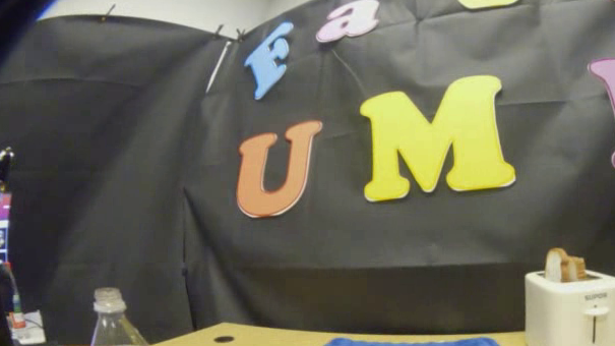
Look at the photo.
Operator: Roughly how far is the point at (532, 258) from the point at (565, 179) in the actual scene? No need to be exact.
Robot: I'd say 0.21 m.
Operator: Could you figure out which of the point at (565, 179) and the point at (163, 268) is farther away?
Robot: The point at (163, 268), it's more distant.
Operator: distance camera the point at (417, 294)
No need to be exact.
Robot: Approximately 0.70 m.
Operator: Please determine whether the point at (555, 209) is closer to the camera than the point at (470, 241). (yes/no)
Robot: yes
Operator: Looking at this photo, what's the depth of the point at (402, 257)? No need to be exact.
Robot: 0.73 m.
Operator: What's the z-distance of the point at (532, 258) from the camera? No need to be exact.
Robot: Estimated at 0.55 m.
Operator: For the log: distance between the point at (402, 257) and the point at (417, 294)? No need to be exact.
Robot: It comes to 0.11 m.
